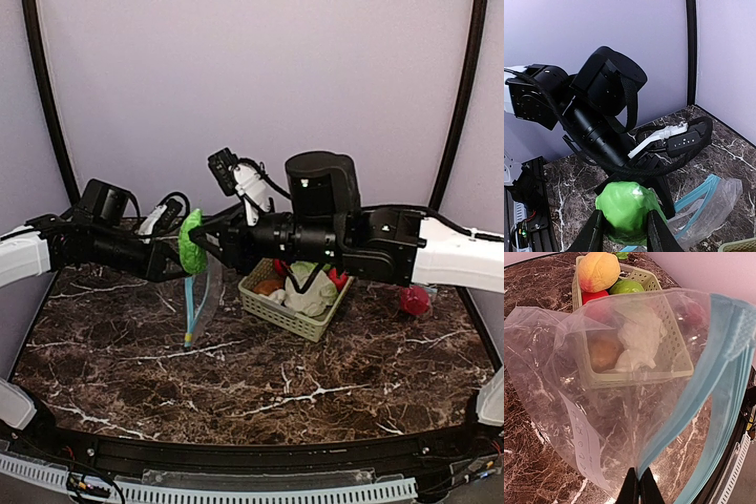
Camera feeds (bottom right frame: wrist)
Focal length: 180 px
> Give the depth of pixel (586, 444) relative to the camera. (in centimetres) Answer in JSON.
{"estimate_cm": 25.8}
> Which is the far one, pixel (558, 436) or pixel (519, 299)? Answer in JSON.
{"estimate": "pixel (519, 299)"}
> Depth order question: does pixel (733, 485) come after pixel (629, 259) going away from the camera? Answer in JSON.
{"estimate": false}
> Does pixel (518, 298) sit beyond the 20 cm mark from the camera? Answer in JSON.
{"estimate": true}
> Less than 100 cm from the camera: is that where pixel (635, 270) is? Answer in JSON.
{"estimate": true}
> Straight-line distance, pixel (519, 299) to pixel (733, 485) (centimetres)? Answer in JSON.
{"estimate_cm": 70.1}
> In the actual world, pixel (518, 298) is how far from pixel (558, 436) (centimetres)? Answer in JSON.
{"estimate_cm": 29.6}
